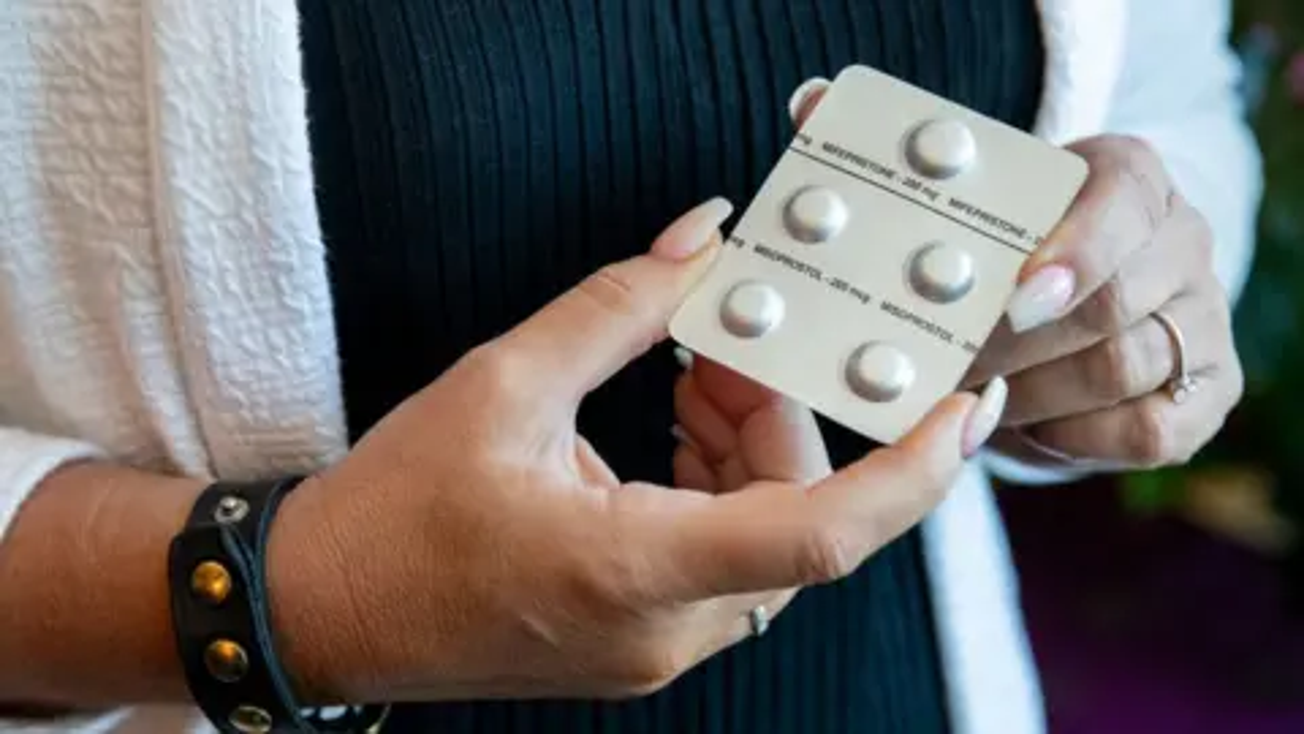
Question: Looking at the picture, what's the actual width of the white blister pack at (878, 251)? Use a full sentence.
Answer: Edge to edge, the white blister pack at (878, 251) spans 0.054 meters.

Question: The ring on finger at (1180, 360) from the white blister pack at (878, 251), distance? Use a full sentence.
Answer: The Euclidean distance from the ring on finger at (1180, 360) to the white blister pack at (878, 251) measures 0.101 meters.

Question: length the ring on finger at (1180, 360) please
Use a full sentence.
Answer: The true length of the ring on finger at (1180, 360), not its pixel size, is 0.020 meters.

